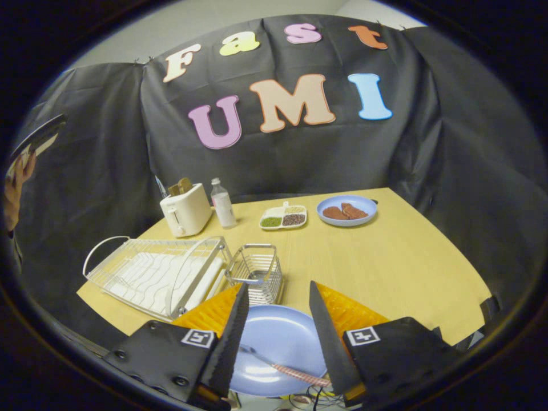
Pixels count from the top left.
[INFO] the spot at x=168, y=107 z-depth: 0.83 meters.
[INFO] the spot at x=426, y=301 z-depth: 0.21 meters.
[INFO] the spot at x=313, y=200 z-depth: 0.74 meters.
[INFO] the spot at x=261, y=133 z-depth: 0.83 meters.
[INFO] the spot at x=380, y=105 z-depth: 0.64 meters.
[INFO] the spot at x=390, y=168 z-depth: 0.74 meters.
